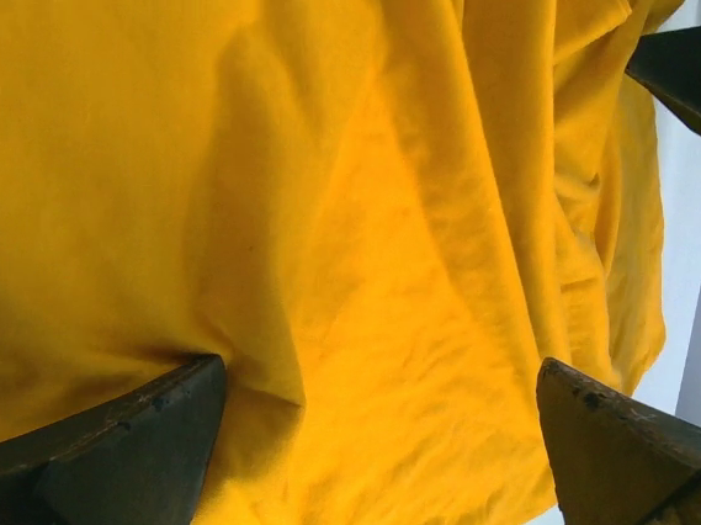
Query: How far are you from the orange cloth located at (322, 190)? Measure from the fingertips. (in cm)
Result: 5.6 centimetres
